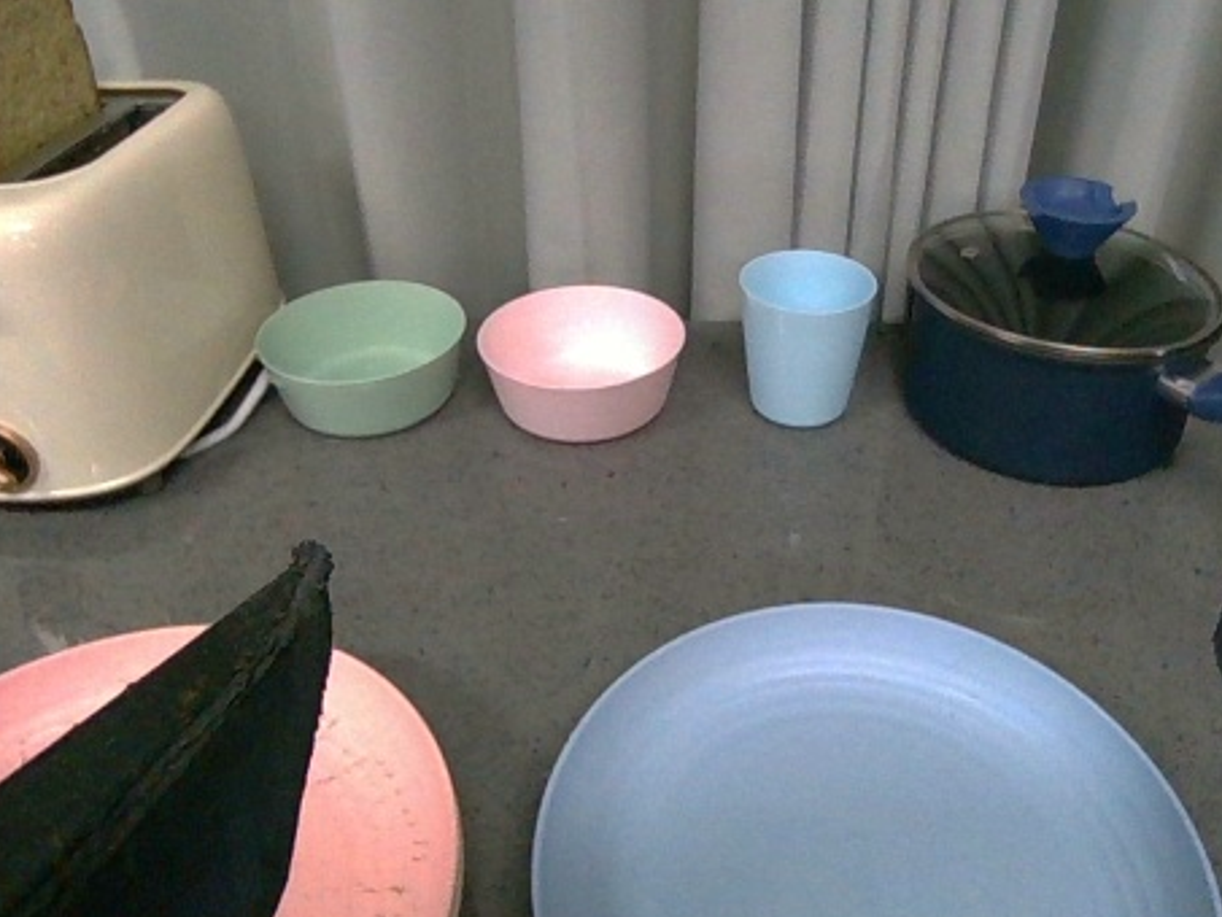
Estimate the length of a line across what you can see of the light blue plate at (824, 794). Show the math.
Actual span ≈ 22.1 cm
Opposite edges: (546, 796), (1174, 796)
Span in the image = 1174 - 546 = 628 px
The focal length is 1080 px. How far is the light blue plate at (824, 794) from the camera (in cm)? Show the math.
Distance = focal length × actual span / span in the image = 1080 × 22.1 / 628 = 38.0 cm
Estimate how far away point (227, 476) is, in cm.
56.5
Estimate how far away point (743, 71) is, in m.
0.61
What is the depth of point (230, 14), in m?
0.65
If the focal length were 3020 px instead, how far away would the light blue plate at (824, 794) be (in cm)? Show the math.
Distance = focal length × actual span / span in the image = 3020 × 22.1 / 628 = 106.3 cm
